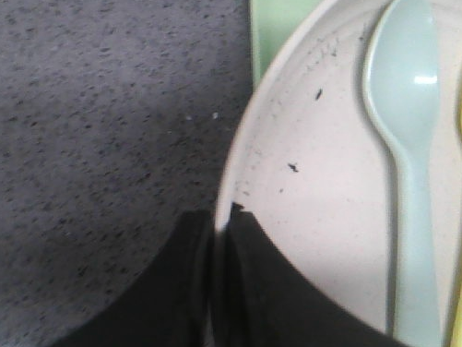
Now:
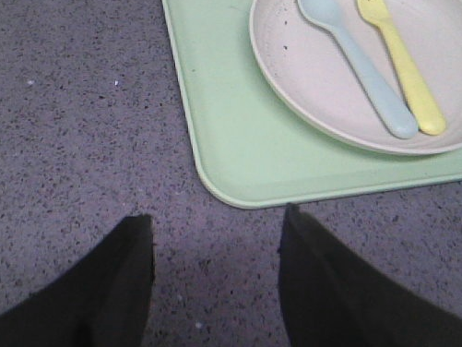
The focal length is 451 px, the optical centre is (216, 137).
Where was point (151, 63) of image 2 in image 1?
out of view
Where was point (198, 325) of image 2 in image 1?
hidden
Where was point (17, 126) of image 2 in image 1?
[53, 13]
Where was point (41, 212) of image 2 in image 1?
[80, 125]
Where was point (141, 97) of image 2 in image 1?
[199, 3]
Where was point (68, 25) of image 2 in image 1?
out of view
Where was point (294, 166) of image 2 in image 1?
hidden
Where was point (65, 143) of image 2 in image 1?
[109, 45]
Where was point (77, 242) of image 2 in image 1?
[118, 165]
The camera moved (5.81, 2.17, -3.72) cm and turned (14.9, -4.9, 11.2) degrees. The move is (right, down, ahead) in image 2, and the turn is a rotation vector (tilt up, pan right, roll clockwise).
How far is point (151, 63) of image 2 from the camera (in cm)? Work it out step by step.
Match in image 1: out of view, so can't triangulate
Depth ≈ 33.7 cm
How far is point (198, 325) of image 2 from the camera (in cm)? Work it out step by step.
Match in image 1: hidden, so can't triangulate
Depth ≈ 24.7 cm
